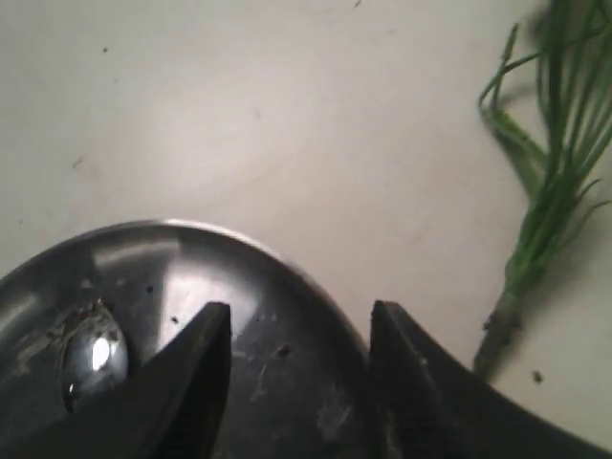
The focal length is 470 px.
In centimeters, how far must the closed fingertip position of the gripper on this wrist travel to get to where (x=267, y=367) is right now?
12.0

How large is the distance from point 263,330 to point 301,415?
1.70 inches

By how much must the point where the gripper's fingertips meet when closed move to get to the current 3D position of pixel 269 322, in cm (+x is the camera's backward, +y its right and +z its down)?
(-11.6, -1.7, 2.5)

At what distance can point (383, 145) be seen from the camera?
26.7 cm

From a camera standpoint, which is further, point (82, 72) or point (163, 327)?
point (82, 72)

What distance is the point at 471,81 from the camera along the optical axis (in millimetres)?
272

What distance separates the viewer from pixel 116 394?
2.97 inches

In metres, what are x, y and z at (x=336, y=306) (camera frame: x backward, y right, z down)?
(-0.225, 0.015, 0.046)

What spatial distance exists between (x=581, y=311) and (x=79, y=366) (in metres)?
0.247

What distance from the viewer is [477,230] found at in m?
0.241

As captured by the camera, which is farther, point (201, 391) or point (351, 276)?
point (351, 276)

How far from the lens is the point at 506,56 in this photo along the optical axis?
10.68 inches

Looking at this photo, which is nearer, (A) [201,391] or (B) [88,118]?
(A) [201,391]

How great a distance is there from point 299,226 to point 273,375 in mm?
78

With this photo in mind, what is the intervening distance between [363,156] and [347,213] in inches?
1.41

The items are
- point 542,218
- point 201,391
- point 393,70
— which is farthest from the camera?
point 393,70

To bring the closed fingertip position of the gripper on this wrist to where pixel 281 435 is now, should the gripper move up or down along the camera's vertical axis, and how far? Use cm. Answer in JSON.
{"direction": "down", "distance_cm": 7.1}

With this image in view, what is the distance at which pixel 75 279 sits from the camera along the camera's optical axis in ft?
0.851

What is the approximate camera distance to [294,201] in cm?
26.5

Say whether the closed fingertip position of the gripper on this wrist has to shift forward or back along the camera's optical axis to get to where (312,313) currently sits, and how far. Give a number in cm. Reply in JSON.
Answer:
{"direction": "forward", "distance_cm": 10.9}

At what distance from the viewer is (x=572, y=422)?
20.3 centimetres

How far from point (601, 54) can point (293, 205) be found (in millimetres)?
190

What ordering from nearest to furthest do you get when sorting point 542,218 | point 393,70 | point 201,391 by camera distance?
point 201,391
point 542,218
point 393,70

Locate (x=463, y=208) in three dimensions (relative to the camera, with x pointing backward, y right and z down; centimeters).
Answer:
(-24.6, 8.3, -0.1)

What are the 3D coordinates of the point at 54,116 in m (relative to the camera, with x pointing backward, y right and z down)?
(-0.321, -0.169, -0.063)

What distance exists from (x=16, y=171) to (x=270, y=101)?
17.2 centimetres

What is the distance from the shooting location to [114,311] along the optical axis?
0.832 feet
